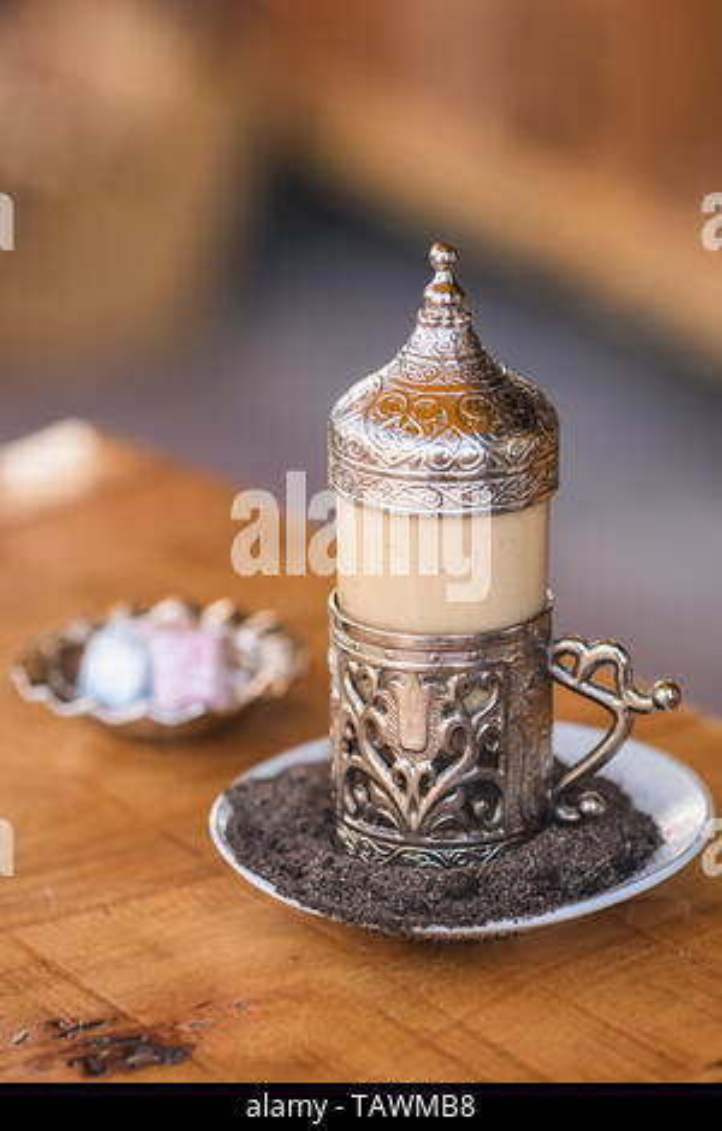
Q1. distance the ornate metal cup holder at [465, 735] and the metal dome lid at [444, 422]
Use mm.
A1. 79 mm

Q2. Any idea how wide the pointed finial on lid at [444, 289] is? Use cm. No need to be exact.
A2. 1 cm

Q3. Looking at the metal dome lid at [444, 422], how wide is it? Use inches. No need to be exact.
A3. 2 in

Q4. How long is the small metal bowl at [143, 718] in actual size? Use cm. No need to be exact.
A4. 9 cm

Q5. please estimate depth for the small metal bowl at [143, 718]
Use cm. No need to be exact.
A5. 79 cm

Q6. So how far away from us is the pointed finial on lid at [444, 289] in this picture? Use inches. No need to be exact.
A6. 27 in

